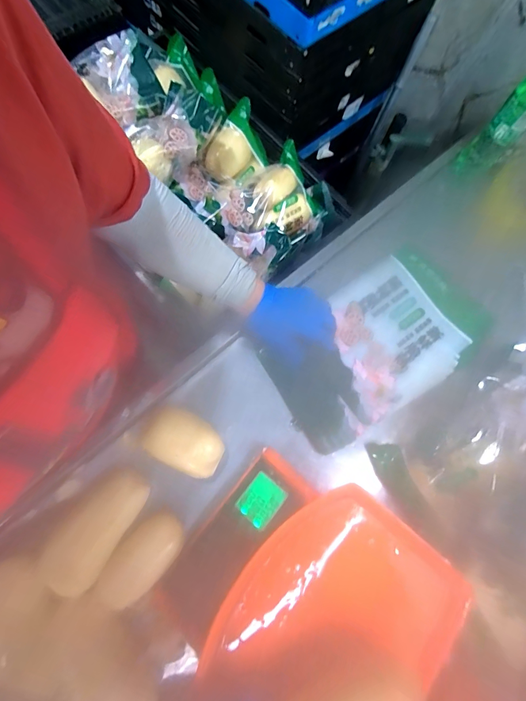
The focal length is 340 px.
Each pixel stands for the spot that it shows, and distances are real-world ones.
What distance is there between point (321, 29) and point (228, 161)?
9.48 inches

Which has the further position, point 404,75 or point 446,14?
point 404,75

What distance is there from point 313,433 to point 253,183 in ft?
1.485

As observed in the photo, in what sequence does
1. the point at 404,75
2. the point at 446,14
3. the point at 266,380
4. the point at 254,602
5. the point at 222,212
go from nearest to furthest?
the point at 254,602 → the point at 266,380 → the point at 222,212 → the point at 446,14 → the point at 404,75

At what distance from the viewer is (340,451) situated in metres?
0.520

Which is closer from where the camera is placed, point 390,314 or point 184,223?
point 184,223

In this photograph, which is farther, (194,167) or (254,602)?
(194,167)

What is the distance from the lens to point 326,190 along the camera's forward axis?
654 millimetres

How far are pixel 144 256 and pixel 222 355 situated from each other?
7.61 inches

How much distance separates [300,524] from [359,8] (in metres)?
0.777

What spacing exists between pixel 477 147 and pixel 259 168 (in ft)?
1.402

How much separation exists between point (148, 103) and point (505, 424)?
786 mm

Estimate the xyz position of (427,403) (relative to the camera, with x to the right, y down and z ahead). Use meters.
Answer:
(0.259, 0.084, 0.541)

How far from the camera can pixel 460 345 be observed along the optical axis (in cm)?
56.2

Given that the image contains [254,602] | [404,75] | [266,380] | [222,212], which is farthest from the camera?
[404,75]

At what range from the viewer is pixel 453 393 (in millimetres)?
547

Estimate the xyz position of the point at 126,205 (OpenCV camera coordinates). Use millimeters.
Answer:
(-136, -144, 336)

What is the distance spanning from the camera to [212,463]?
1.559 feet

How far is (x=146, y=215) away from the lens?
38.5cm

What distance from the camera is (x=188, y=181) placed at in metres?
0.614

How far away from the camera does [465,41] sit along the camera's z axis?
70.1 centimetres

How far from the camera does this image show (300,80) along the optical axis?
57.2 cm

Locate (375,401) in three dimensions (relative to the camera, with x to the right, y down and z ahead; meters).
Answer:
(0.176, 0.080, 0.537)
